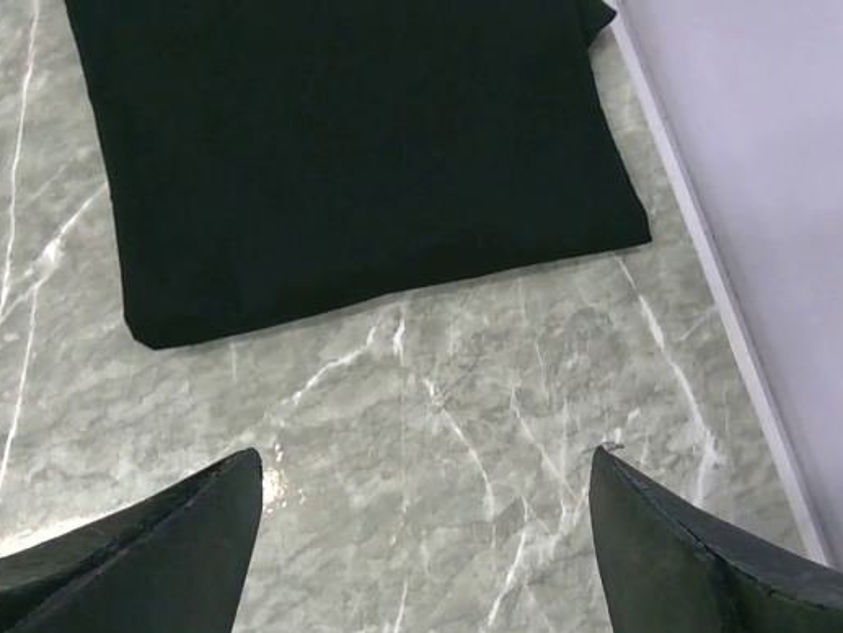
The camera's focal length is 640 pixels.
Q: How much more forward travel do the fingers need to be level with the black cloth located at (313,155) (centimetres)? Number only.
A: 25.2
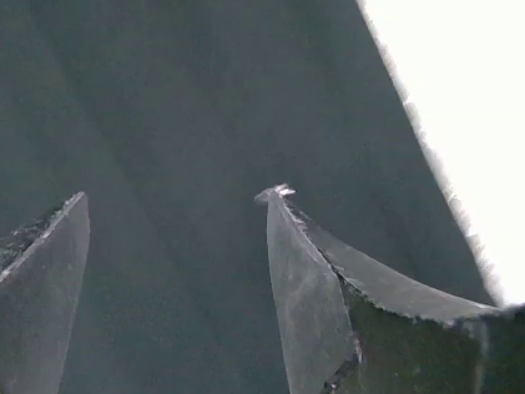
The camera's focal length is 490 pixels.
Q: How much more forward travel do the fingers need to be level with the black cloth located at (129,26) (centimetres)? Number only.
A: 14.1
